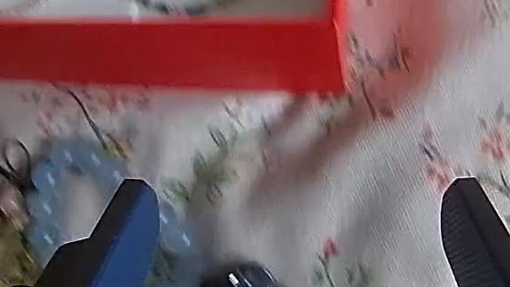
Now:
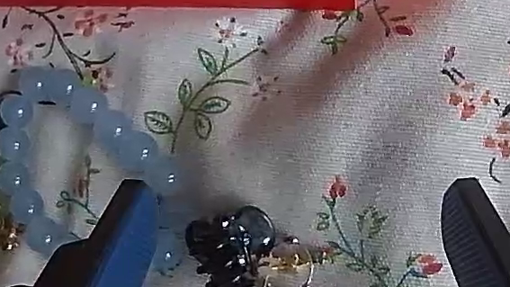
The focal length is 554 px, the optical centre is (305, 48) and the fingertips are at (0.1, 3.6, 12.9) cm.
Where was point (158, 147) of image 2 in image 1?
[175, 212]
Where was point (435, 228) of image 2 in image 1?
[414, 280]
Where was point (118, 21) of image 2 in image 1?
[139, 103]
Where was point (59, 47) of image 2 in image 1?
[86, 122]
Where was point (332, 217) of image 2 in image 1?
[325, 273]
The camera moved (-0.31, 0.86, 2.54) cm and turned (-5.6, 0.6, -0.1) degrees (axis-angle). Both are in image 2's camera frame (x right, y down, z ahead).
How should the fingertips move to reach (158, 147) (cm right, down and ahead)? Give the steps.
Match in image 1: (175, 212)
Lens distortion: too large to triangulate
Estimated depth: about 16.1 cm
Right of the camera: about -4.4 cm
Down from the camera: about 3.0 cm
From the fingertips = (right, down, depth) - fingertips = (-4.4, 3.0, 16.1) - (0.1, 3.6, 12.9) = (-4.5, -0.6, 3.2) cm
Between the fingers? no
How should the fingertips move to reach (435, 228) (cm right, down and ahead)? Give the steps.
Match in image 1: (414, 280)
Lens distortion: large, but it mostly cancels out here
Corrected for the turn = (414, 280) rotated by (5.6, -0.6, 0.1) degrees = (404, 218)
Disparity in x = 404 - 435 = -31 px
Pixels from centre = 404 - 305 = 99 px
Depth = (focal length * move right - pixels from centre * move ahead) / disparity = (554 * (-0.31) - 99 * 2.54) / (-31) = (-171.74 - 251.46) / (-31) = -423.2 / (-31) = 13.7 cm
Right of the camera: about 3.4 cm
Down from the camera: about 4.7 cm
From the fingertips = (right, down, depth) - fingertips = (3.4, 4.7, 13.7) - (0.1, 3.6, 12.9) = (3.3, 1.1, 0.8) cm
Between the fingers? maybe
